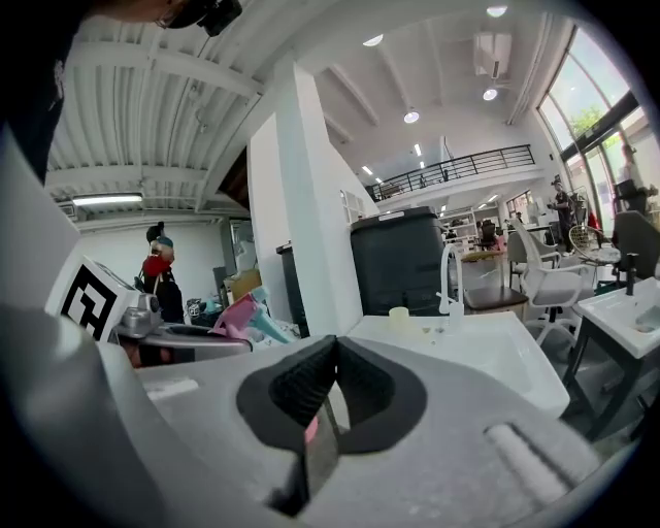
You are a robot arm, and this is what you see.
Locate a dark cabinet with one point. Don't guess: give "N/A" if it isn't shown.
(397, 263)

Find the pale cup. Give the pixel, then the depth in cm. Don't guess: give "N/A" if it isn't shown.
(397, 316), 64 cm

